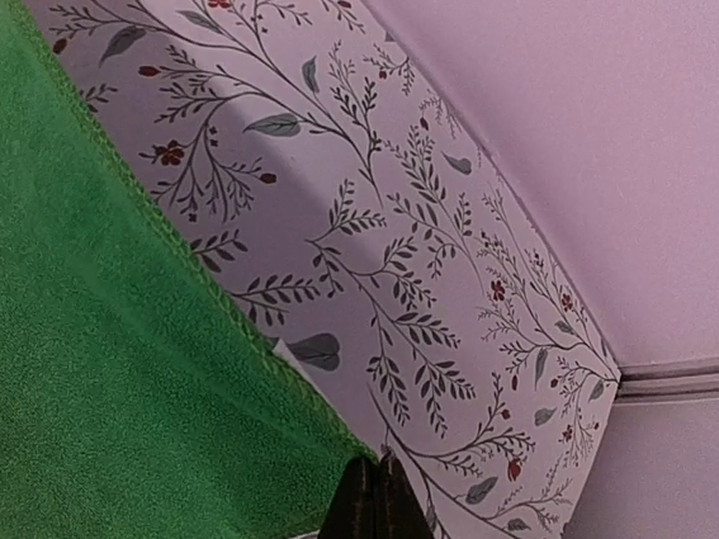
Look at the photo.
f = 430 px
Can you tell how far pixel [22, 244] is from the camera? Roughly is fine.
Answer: 15 cm
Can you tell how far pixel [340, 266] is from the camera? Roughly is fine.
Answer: 22 cm
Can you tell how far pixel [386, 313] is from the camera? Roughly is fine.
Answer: 23 cm
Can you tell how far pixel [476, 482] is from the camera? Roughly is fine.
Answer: 25 cm
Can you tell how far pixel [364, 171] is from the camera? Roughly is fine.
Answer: 24 cm
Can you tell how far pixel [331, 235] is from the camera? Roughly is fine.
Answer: 22 cm
